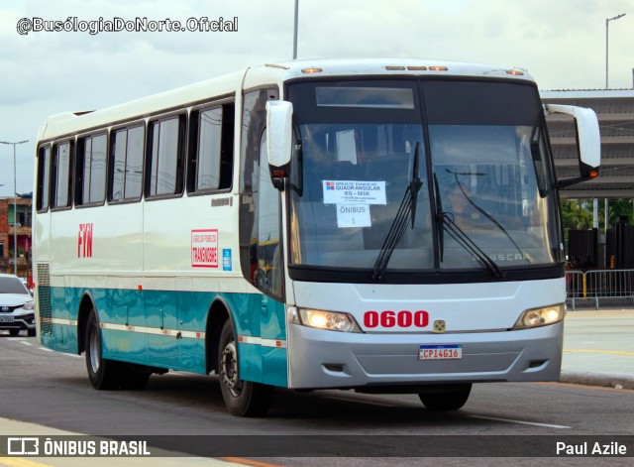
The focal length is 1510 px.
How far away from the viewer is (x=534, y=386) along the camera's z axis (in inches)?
747

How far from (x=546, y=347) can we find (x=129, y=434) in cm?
375

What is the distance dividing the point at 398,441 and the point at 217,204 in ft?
12.6

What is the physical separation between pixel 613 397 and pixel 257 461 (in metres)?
7.02

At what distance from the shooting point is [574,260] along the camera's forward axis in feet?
164

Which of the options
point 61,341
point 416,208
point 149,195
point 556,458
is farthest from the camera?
point 61,341

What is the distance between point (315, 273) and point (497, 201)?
5.87 feet

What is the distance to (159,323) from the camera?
1703 centimetres

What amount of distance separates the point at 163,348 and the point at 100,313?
2537mm

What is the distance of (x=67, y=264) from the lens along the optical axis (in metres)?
20.6

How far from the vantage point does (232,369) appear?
14.7 m

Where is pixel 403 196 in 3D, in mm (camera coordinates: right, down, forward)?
(757, -320, 13148)

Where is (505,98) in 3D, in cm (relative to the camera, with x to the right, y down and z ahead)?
(174, -124, 1389)

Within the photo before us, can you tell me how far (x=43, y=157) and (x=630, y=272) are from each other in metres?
25.2

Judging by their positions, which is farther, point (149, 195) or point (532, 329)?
point (149, 195)

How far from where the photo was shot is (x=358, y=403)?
54.0 ft

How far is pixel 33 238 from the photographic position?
22.4m

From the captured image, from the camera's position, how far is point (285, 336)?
1321 centimetres

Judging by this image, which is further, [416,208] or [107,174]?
[107,174]

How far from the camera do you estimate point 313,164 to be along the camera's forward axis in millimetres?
13219

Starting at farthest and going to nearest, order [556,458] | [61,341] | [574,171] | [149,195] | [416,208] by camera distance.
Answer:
[574,171]
[61,341]
[149,195]
[416,208]
[556,458]

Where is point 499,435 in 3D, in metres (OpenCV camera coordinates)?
(1.54, 1.70, 12.66)

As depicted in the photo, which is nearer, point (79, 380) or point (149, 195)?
point (149, 195)
